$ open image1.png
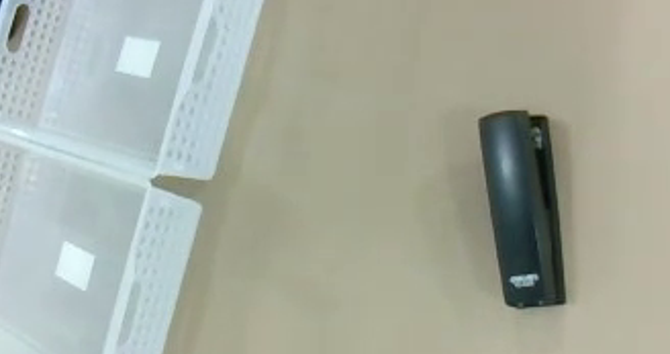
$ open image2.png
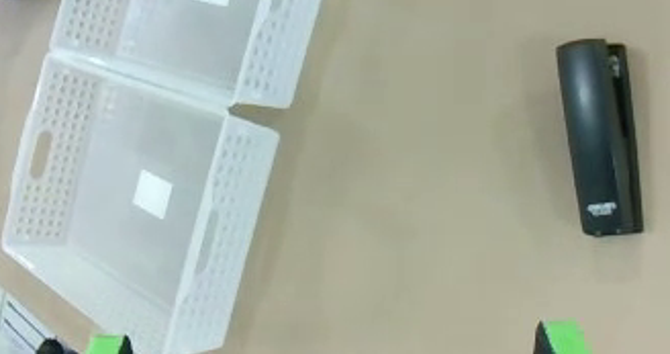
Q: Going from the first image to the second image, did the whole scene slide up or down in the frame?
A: up
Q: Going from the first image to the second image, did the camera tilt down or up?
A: down
